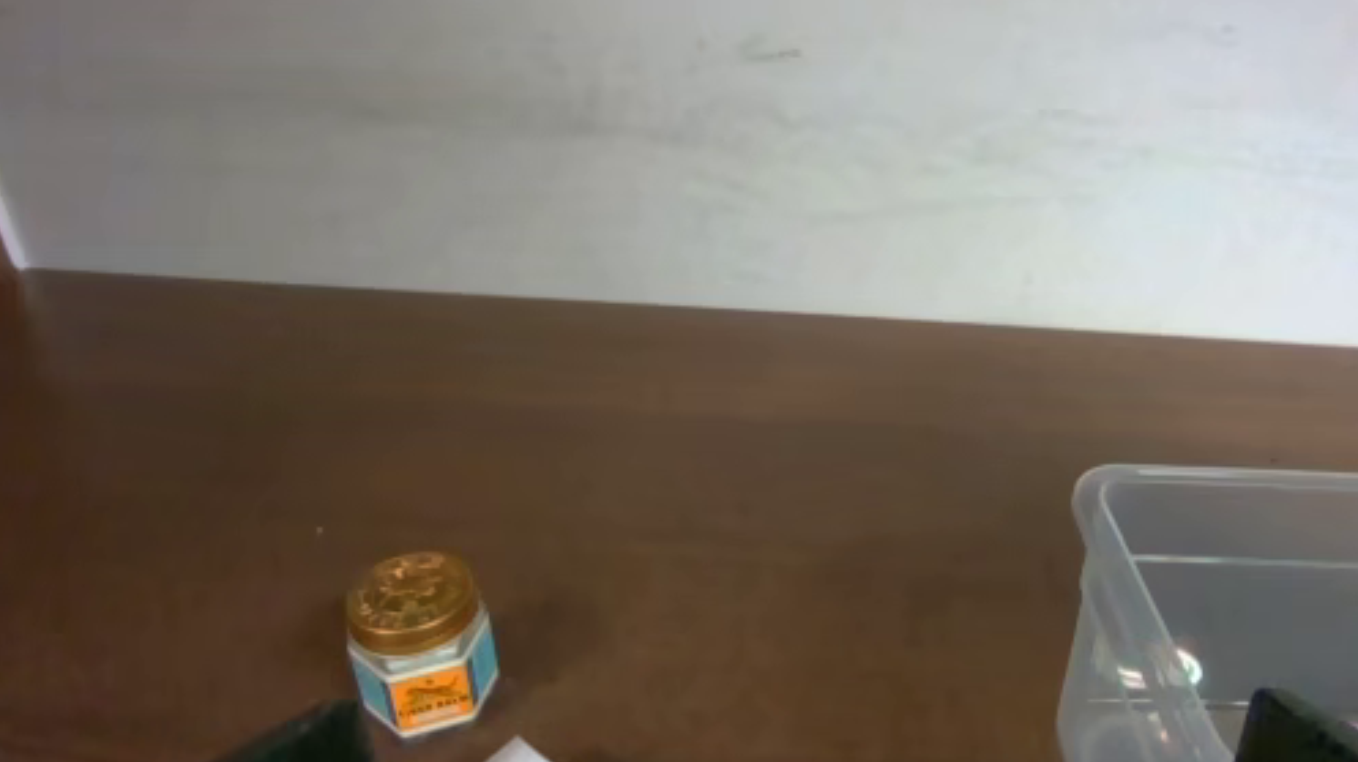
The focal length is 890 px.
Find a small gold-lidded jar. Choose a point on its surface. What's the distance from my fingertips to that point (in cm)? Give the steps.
Where the fingertips would meet: pixel (805, 742), depth ≈ 9.5 cm
Small gold-lidded jar: pixel (413, 604), depth ≈ 27.6 cm
Ahead = object depth - fingertip depth = 27.6 - 9.5 = 18.1 cm
Right of the fingertips ≈ -12.4 cm
Down from the fingertips ≈ 2.1 cm
Total distance = √(ahead² + right² + down²) = √(18.1² + (-12.4)² + 2.1²) = 22.0 cm
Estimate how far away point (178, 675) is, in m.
0.31
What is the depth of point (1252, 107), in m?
0.56
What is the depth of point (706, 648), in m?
0.34
